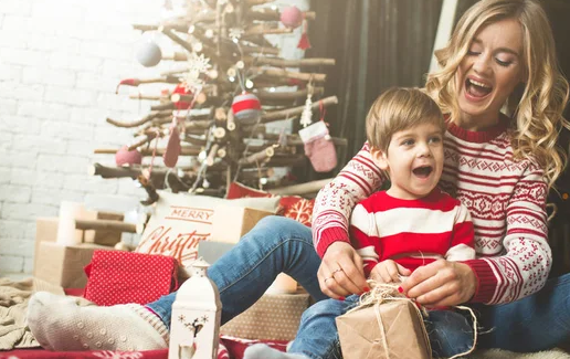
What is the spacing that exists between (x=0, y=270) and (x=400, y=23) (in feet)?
8.63

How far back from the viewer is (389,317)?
42.8 inches

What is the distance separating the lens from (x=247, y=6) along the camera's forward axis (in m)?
3.03

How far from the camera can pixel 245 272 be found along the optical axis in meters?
1.34

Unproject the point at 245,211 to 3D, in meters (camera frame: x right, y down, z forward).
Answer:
(-0.14, 0.11, 2.19)

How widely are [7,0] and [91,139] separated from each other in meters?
0.92

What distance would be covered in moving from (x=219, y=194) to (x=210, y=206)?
794mm

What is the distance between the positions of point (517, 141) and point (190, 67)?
1.69 meters

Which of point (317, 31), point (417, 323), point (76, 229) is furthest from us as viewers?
point (317, 31)

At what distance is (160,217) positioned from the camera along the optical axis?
243 cm

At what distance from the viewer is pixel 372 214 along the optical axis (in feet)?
4.49

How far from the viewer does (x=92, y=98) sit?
3.75 metres

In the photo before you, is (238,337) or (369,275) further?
(238,337)

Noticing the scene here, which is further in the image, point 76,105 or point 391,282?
point 76,105

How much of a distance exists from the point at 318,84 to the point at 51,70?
1573 mm

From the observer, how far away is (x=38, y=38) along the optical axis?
3703mm

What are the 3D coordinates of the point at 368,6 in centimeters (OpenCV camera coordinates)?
(46, -95, 346)

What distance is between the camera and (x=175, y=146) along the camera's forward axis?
2.65 meters

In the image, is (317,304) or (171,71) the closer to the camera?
(317,304)

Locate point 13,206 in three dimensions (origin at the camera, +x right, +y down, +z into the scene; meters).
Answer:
(-1.56, 0.15, 3.66)

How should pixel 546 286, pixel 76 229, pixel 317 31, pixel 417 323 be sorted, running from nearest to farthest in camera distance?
pixel 417 323, pixel 546 286, pixel 76 229, pixel 317 31

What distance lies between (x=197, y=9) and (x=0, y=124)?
4.74 feet

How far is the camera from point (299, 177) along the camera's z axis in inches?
140
